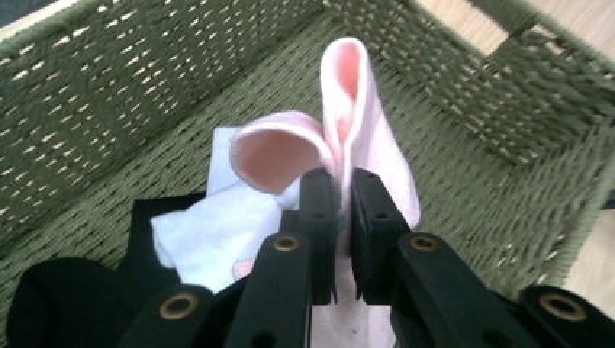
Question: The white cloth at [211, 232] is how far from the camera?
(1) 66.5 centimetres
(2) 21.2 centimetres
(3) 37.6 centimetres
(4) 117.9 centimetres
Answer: (2) 21.2 centimetres

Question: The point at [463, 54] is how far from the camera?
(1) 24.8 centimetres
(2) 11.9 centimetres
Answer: (1) 24.8 centimetres

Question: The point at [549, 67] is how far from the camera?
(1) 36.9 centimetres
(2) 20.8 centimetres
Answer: (2) 20.8 centimetres

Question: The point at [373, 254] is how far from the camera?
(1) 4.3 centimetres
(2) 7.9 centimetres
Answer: (2) 7.9 centimetres

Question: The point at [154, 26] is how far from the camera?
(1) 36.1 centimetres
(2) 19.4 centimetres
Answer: (2) 19.4 centimetres

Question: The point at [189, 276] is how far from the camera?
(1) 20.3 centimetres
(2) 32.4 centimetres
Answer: (1) 20.3 centimetres

